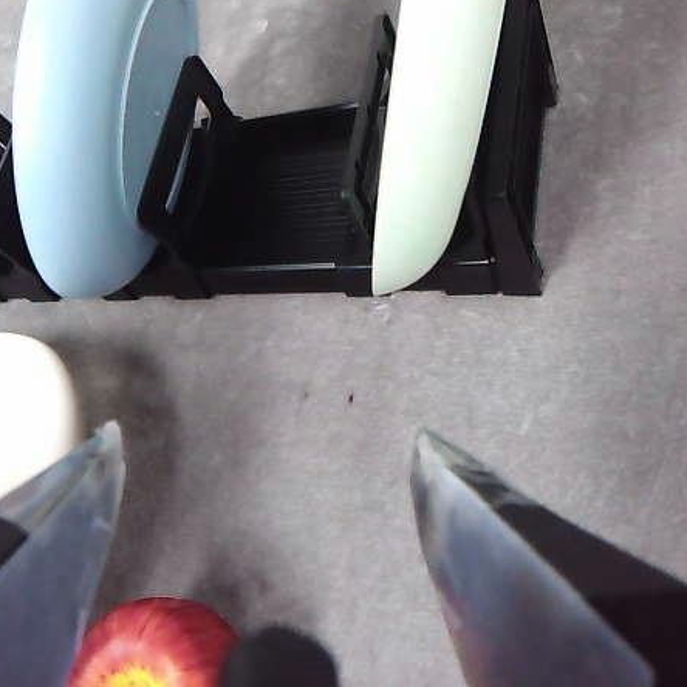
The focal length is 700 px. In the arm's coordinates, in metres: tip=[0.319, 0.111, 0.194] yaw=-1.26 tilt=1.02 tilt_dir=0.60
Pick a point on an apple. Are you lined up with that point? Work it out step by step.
Apple: pixel (155, 644)
Going straight down, the gripper lands at: (463, 617)
Gap right in the image ≈ -0.101 m
Gap up in the image ≈ -0.012 m
Image right, in the arm's axes = (cos(yaw), sin(yaw)) = (cos(-1.26), sin(-1.26)) = (0.306, -0.952)
Image up, in the arm's axes = (-sin(yaw), cos(yaw)) = (0.952, 0.306)
Move = gap right × image right + gap up × image up = -0.101 × (0.306, -0.952) + (-0.012) × (0.952, 0.306) = (-0.042, 0.092) m
New position = tip + move = (0.319, 0.111) + (-0.042, 0.092) = (0.277, 0.203) m
Distance to move = √((-0.042)² + 0.092²) = 0.101 m
Lined up (within 0.02 m)? 0.101 ≥ 0.02, so no
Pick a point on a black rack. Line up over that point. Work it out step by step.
Black rack: pixel (273, 177)
Going straight down, the gripper lands at: (463, 617)
Gap right in the image ≈ -0.071 m
Gap up in the image ≈ 0.244 m
Image right, in the arm's axes = (cos(yaw), sin(yaw)) = (cos(-1.26), sin(-1.26)) = (0.306, -0.952)
Image up, in the arm's axes = (-sin(yaw), cos(yaw)) = (0.952, 0.306)
Move = gap right × image right + gap up × image up = -0.071 × (0.306, -0.952) + 0.244 × (0.952, 0.306) = (0.211, 0.142) m
New position = tip + move = (0.319, 0.111) + (0.211, 0.142) = (0.530, 0.253) m
Distance to move = √(0.211² + 0.142²) = 0.254 m
Lined up to begin with (within 0.02 m)? 0.254 ≥ 0.02, so no
